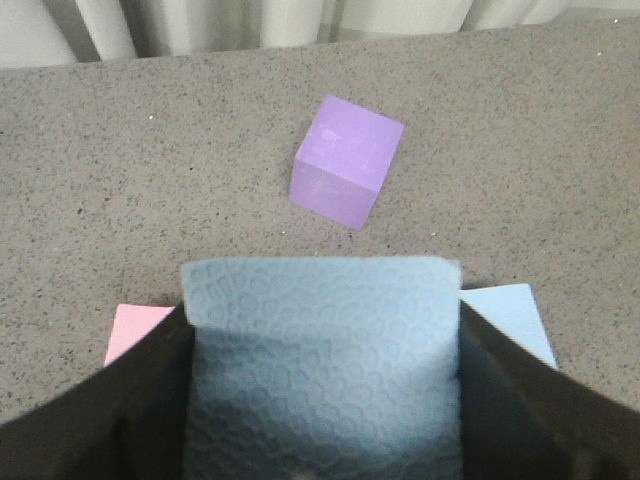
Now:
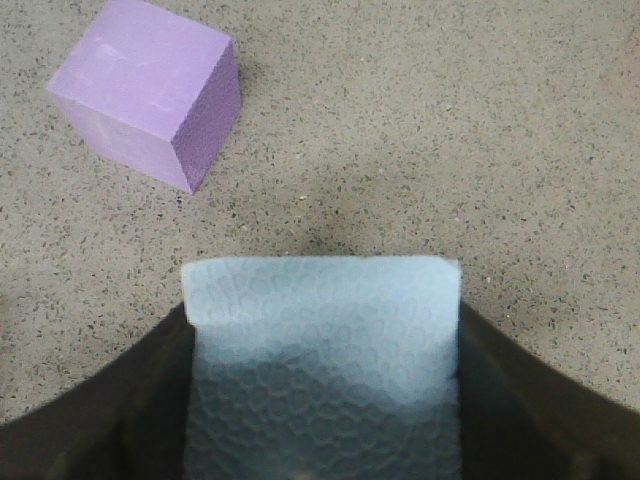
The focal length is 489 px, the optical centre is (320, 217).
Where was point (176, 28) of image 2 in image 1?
[369, 119]
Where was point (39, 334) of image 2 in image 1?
hidden
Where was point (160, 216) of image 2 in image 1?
[339, 246]
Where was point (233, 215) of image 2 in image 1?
[388, 246]
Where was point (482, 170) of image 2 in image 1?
[555, 216]
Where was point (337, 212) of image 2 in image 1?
[459, 245]
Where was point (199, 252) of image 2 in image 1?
hidden
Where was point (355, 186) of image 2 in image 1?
[469, 227]
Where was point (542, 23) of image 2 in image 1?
[582, 114]
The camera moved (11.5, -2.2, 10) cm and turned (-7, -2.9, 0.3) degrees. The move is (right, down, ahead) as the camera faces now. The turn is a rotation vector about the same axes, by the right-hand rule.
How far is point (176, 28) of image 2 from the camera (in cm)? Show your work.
Match in image 1: (369, 119)
Lens distortion: small
With the camera's turn undone = (369, 119) rotated by (7, 2.9, -0.3) degrees = (396, 54)
Disparity in x = 396 − 176 = 220 px
Pixels from centre = 396 − 320 = 76 px
Depth = (focal length × move right − pixels from centre × move ahead) / disparity = (489 × 11.5 − 76 × 10) / 220 = (5623.5 − 760) / 220 = 4863.5 / 220 = 22.1 cm
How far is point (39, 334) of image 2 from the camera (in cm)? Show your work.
Match in image 1: hidden, so can't triangulate
Depth ≈ 23.1 cm
